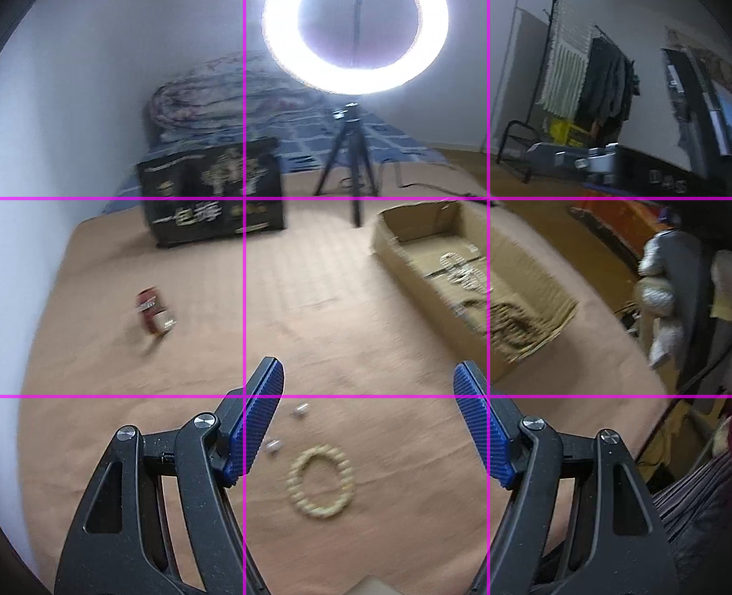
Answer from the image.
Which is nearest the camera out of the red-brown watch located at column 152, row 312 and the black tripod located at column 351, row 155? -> The red-brown watch.
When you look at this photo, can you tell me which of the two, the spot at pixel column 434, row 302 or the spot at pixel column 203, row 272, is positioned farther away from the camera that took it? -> The spot at pixel column 203, row 272.
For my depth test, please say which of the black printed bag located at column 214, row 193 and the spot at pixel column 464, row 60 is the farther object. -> The spot at pixel column 464, row 60.
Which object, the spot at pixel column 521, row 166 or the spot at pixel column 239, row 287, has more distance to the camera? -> The spot at pixel column 521, row 166.
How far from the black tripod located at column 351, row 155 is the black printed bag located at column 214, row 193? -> ~22.5 cm.
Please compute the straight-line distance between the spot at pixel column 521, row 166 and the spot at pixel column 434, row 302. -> ~217.2 cm.
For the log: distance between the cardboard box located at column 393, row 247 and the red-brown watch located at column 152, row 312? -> ~29.3 cm.
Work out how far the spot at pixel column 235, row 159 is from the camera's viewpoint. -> ~35.6 cm.
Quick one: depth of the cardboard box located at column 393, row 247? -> ~34.3 cm.
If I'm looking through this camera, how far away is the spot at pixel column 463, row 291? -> ~38.3 cm.
